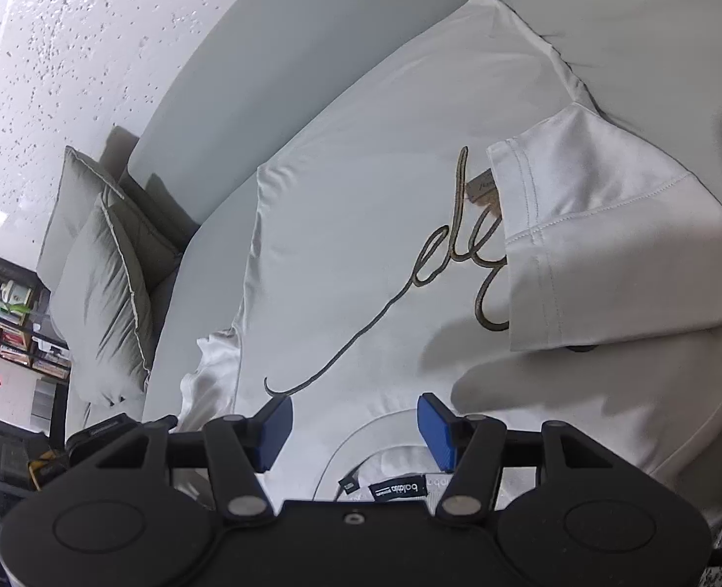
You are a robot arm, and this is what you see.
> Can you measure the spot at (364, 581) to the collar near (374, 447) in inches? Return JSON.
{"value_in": 6.0}
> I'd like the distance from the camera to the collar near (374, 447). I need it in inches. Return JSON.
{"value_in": 7.2}
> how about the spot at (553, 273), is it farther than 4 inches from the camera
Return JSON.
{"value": true}
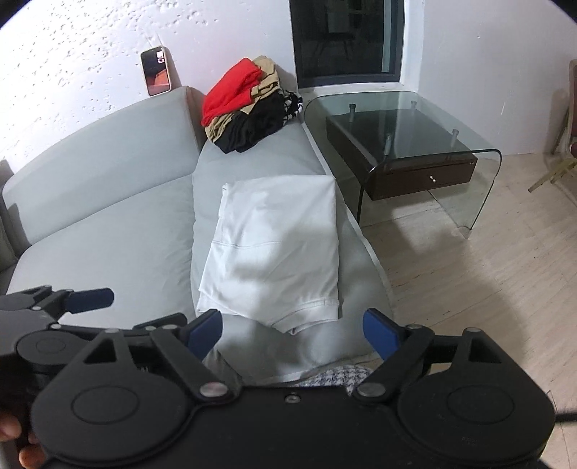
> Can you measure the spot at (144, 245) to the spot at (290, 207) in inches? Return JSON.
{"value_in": 13.5}
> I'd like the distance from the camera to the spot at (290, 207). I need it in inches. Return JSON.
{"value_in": 16.2}
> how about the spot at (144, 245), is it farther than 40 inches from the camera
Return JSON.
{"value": false}
